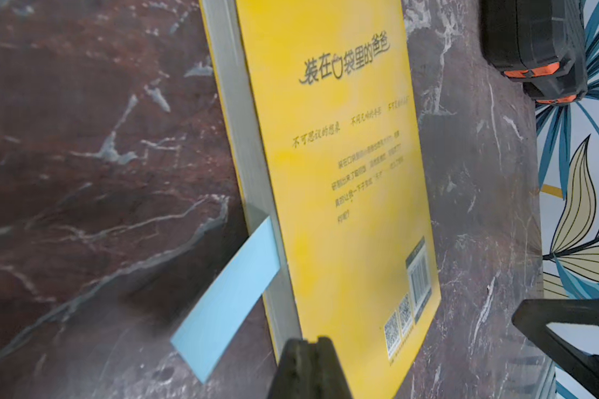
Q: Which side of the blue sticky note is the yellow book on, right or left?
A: right
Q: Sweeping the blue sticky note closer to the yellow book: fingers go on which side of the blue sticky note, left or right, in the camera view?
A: left
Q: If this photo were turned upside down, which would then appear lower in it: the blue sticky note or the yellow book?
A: the yellow book
